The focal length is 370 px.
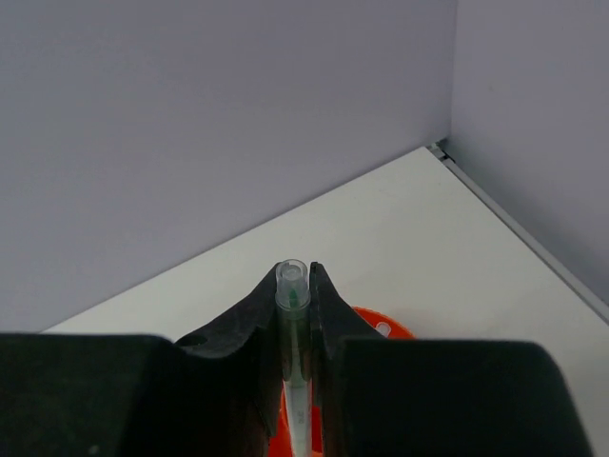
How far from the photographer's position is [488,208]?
0.433m

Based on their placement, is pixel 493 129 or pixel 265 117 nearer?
pixel 265 117

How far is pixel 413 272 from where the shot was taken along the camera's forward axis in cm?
40.2

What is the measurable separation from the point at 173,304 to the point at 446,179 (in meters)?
0.369

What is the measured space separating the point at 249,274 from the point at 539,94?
1.159 ft

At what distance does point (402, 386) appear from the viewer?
31 mm

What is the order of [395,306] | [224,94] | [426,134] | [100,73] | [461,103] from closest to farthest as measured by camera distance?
[100,73] < [224,94] < [395,306] < [461,103] < [426,134]

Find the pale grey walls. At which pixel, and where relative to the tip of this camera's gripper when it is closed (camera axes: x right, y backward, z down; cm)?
[190,143], offset (-11.6, -22.1, -10.1)

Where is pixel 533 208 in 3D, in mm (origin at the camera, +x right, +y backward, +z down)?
(252, -423, -20)

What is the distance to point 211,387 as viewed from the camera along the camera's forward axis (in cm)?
4.3

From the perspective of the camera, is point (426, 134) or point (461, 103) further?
point (426, 134)

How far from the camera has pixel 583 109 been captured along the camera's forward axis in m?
0.308

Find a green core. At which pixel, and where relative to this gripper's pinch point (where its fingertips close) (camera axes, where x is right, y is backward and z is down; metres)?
[292,275], offset (-0.001, 0.024, -0.002)

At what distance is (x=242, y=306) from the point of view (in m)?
0.099

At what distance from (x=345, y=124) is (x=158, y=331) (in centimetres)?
32.3

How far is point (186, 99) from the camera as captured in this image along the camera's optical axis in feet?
1.110

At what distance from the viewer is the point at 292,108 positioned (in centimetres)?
38.8

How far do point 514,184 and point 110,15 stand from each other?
0.432 m

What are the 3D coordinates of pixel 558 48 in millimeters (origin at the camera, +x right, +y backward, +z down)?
(202, -304, -146)
